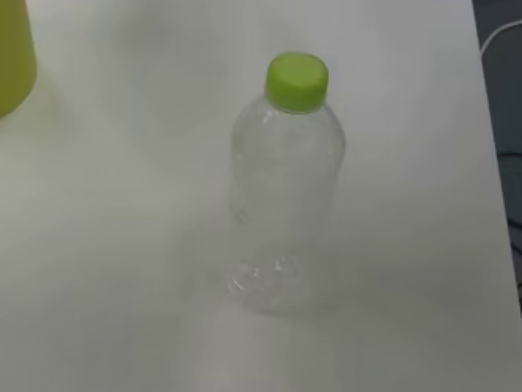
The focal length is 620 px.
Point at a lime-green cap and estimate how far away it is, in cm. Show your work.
Pixel: (290, 82)
Endpoints: (266, 82), (327, 82)
Size in pixels = 327 − 266 = 61 px
Real size ≈ 3.0 cm
Distance from the camera = focal length × real size / size in pixels = 620 × 3.0 / 61 = 30.5 cm
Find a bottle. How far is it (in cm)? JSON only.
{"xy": [288, 156], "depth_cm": 32.8}
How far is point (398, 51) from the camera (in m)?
0.63
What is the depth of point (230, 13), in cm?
65.6
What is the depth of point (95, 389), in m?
0.43
